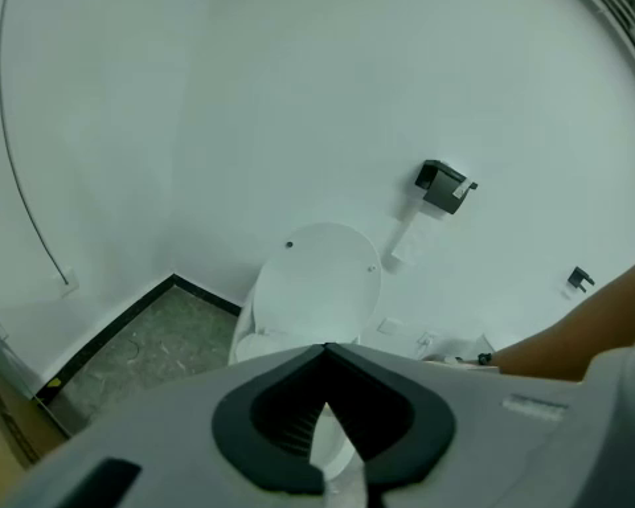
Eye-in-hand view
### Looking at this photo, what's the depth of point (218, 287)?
~1018mm

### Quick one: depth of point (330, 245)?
~531mm

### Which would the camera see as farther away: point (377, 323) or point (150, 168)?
Point (377, 323)

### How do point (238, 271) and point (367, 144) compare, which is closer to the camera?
Point (367, 144)

